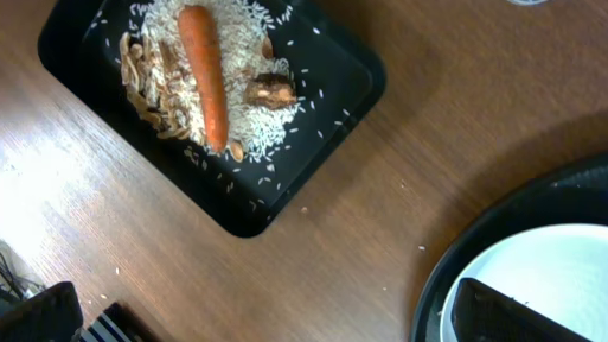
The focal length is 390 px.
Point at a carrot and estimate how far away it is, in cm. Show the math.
Pixel: (196, 23)
Endpoints: (193, 6), (219, 151)
Size in the image = √((219 − 193)² + (151 − 6)²) = 147 px
True size ≈ 12.4 cm
Distance = focal length × true size ÷ size in the image = 390 × 12.4 ÷ 147 = 32.9 cm
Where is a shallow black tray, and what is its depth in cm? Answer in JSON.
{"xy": [91, 16], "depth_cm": 37.0}
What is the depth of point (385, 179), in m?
0.332
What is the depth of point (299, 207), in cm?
35.6
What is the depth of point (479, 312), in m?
0.084
